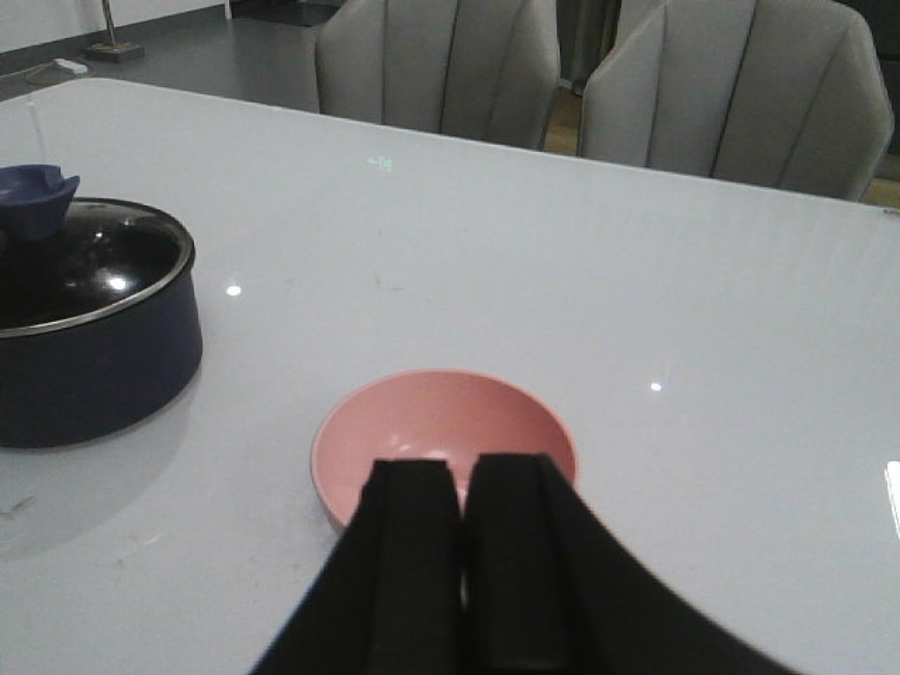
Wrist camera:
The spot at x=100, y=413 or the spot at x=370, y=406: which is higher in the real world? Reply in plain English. It's the spot at x=370, y=406.
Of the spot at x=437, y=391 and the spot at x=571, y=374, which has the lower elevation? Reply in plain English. It's the spot at x=571, y=374.
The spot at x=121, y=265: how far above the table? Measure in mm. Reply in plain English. It's 87 mm up.
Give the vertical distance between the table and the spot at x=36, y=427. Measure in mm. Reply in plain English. It's 22 mm up.
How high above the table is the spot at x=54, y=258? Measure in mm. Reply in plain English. It's 93 mm up.
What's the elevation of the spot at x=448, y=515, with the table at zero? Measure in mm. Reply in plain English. It's 235 mm up.
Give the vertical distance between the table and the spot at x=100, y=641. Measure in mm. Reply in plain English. It's 0 mm up.
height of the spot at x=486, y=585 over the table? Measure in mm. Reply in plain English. It's 240 mm up.
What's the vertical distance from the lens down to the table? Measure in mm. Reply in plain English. The camera is at 308 mm.
